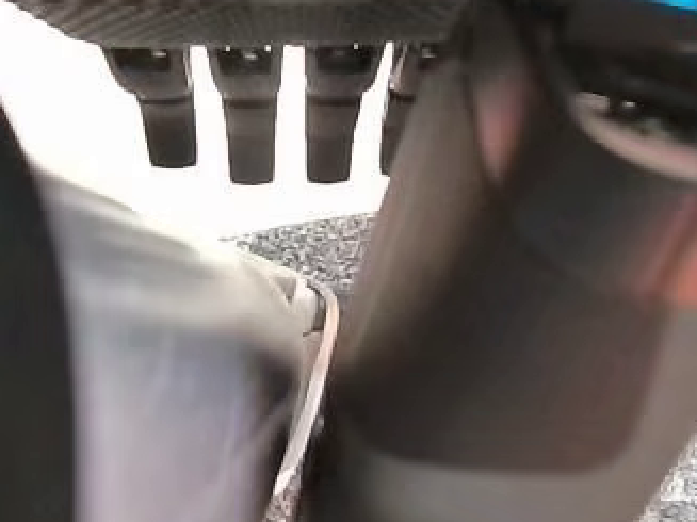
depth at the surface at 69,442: 8.2 cm
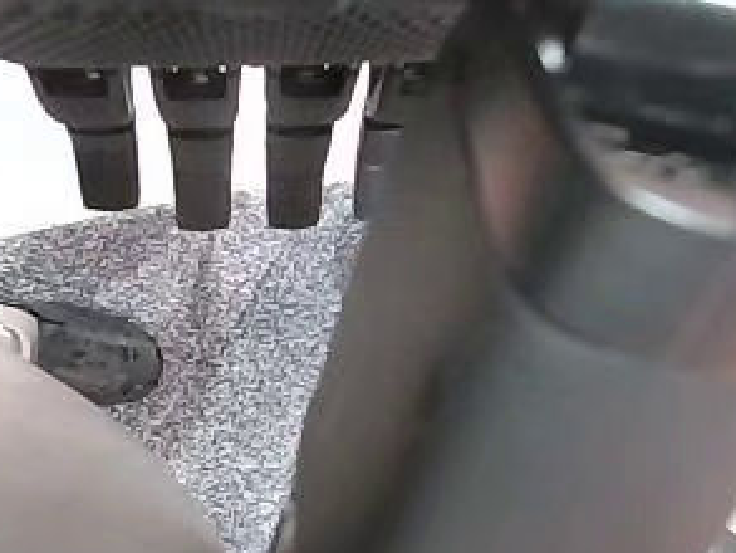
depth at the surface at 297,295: 61.8 cm
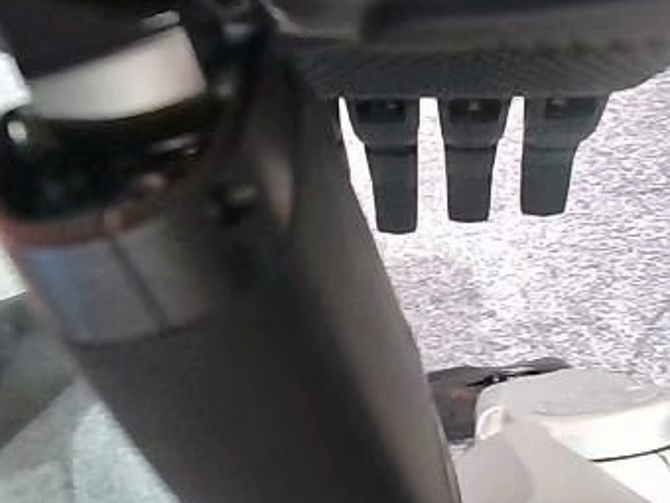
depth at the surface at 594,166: 62.9 cm
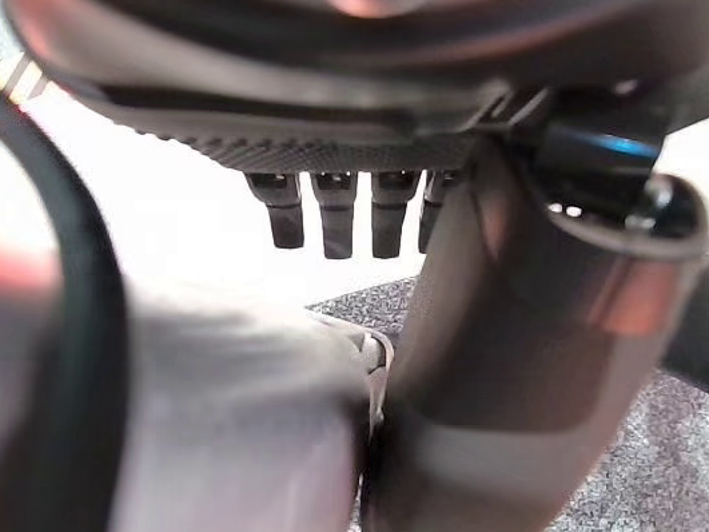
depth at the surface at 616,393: 6.2 cm
